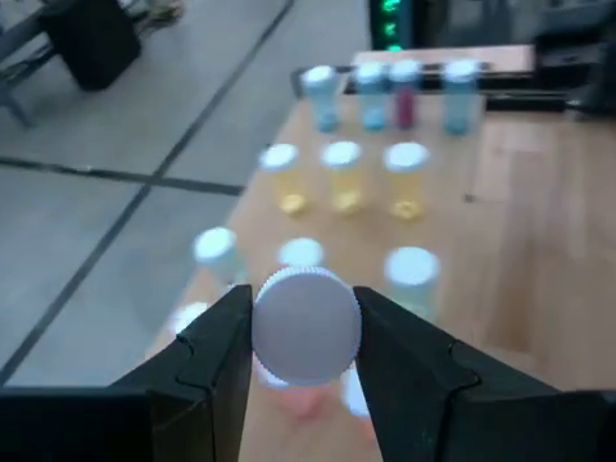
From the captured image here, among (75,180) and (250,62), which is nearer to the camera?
(75,180)

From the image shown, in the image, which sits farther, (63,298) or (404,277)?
(63,298)

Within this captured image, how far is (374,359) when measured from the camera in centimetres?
8.9

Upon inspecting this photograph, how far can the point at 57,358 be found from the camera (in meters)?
1.439

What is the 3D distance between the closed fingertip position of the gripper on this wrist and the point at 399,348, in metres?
0.037

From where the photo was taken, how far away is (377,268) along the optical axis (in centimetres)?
30.9

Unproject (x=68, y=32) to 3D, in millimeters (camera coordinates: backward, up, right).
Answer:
(-2595, 1307, -1576)

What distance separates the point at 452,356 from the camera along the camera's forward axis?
0.071m

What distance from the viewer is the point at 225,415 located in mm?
66

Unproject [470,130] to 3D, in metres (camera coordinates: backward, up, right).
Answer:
(-0.393, 0.092, 0.147)

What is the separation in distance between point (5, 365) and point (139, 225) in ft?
2.466

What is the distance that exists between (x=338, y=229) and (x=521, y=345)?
21.2 centimetres

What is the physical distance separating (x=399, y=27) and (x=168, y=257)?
4.415 feet

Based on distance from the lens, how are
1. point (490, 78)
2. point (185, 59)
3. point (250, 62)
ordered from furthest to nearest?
1. point (185, 59)
2. point (250, 62)
3. point (490, 78)

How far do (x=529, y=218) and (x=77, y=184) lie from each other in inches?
88.68

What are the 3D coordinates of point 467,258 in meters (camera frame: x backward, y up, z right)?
(-0.473, -0.031, 0.174)

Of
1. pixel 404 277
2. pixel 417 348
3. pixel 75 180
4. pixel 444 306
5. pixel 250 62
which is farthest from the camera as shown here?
pixel 250 62

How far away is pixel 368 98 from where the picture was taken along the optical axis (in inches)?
15.61

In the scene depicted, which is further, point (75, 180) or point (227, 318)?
point (75, 180)

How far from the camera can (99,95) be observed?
282.4 centimetres

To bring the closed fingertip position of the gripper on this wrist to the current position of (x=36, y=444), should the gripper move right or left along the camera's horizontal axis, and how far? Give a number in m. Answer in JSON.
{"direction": "left", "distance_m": 0.023}

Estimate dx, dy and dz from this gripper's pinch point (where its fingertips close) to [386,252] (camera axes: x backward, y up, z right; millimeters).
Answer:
(-208, 4, 58)

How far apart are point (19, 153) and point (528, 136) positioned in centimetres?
292.2

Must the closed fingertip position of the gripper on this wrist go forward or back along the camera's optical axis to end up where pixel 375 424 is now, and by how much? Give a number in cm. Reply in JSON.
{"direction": "back", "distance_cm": 2.1}

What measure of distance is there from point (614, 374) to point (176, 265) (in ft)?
4.866

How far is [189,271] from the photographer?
159.5 centimetres

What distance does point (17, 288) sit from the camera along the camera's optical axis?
5.639 feet
